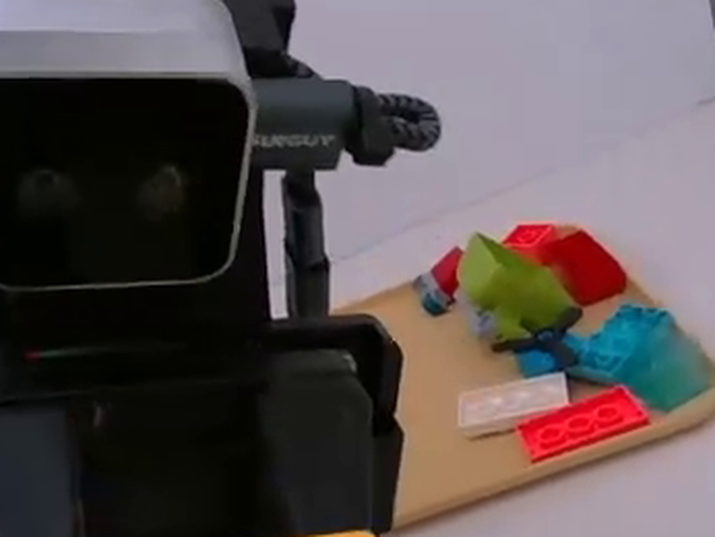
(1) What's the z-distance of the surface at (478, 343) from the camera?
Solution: It's about 57.9 cm away.
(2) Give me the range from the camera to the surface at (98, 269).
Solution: Depth: 13.2 cm.
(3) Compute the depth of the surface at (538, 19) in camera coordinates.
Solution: Its depth is about 73.8 cm.
